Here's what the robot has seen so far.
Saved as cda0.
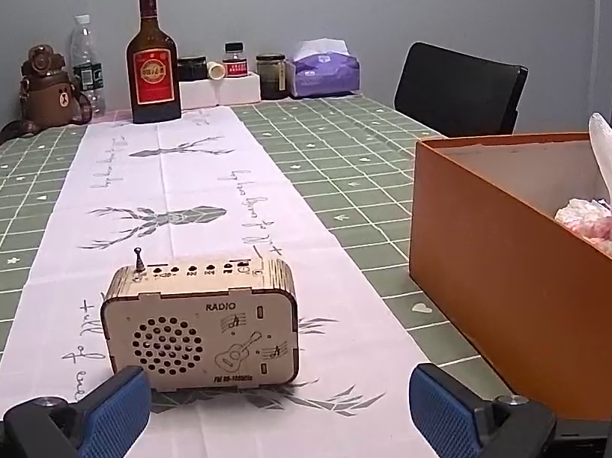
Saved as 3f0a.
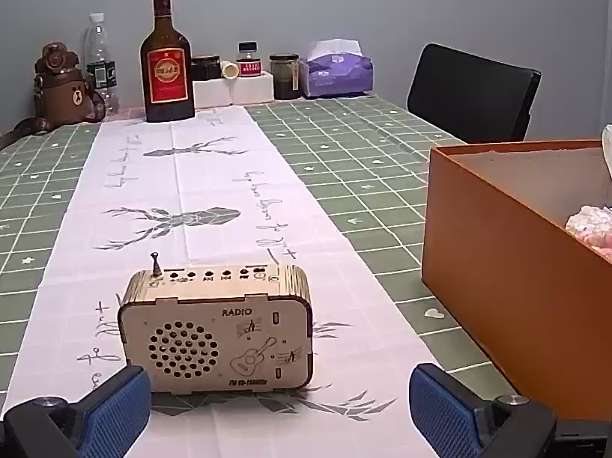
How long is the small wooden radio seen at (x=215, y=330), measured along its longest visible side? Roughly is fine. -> 5 in.
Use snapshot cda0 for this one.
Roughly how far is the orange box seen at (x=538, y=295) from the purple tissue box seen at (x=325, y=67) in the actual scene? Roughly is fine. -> 38 in.
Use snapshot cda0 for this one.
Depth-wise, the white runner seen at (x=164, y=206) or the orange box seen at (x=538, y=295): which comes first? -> The orange box.
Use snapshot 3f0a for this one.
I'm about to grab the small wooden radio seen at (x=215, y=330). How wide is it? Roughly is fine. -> 3 in.
